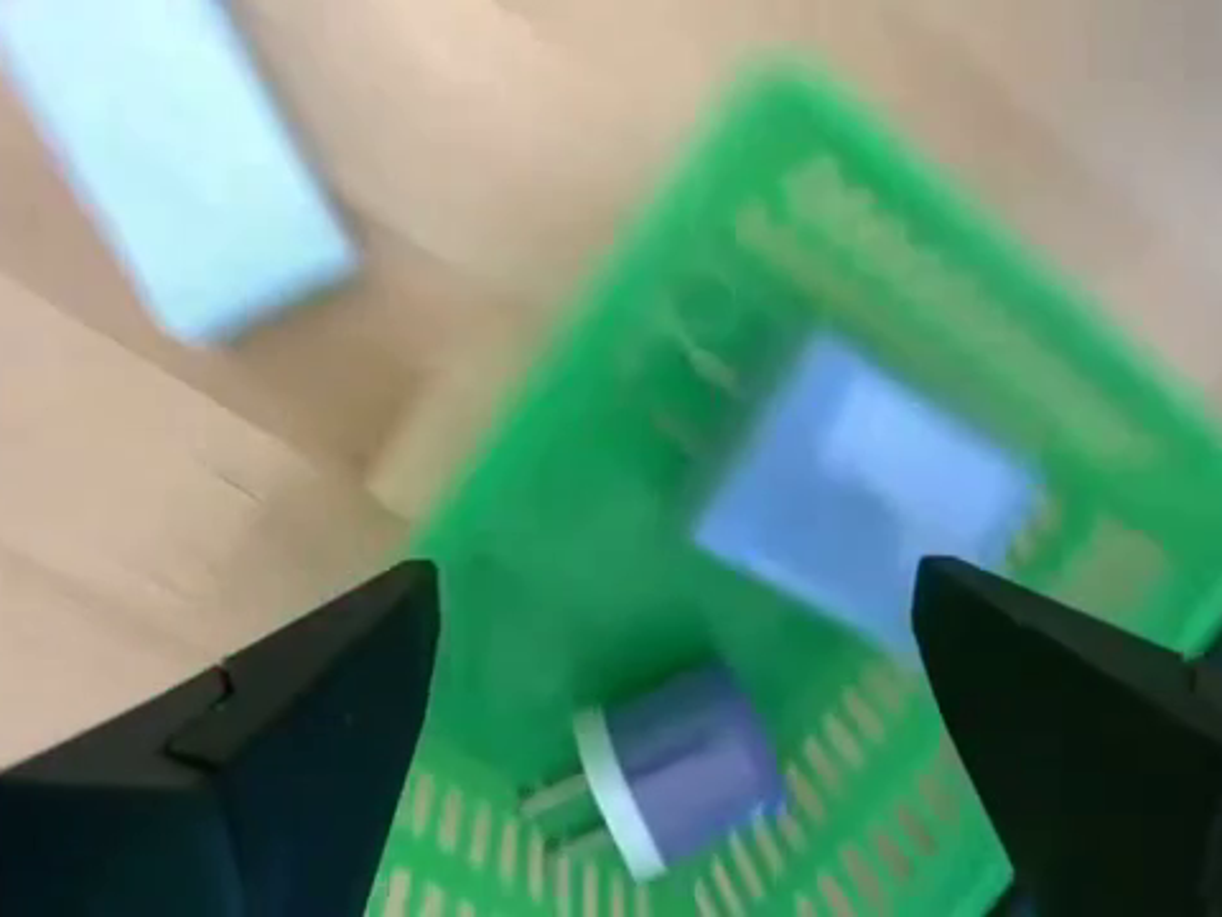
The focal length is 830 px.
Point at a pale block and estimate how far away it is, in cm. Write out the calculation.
Pixel: (169, 154)
Endpoints: (75, 188), (260, 76)
Size in the image = sqrt((260 - 75)^2 + (188 - 76)^2) = 216 px
True size: about 3.6 cm
Depth = focal length * true size / size in the image = 830 * 3.6 / 216 = 13.8 cm
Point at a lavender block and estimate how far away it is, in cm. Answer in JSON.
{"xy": [869, 485], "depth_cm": 14.7}
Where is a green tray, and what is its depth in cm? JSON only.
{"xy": [566, 561], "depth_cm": 17.4}
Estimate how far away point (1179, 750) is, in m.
0.064
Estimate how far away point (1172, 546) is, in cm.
13.7
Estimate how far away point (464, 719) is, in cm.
17.9
